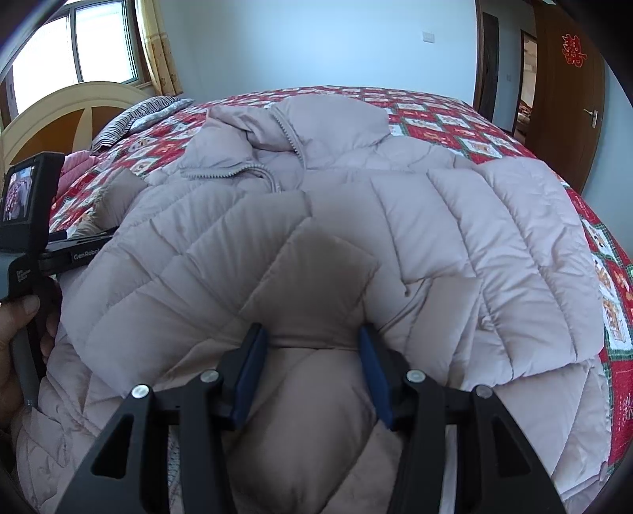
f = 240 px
Query: Please report the distance between the lens and the spot at (207, 312).
Result: 11.2 cm.
Query: What's the camera depth reading for the spot at (200, 329)?
Result: 10.8 cm.
Query: I need to know which of the spot at (281, 208) and the spot at (425, 108) is farther from the camera.
Result: The spot at (425, 108).
Query: Looking at this photo, what's the depth of the spot at (451, 288)?
Result: 10.2 cm.
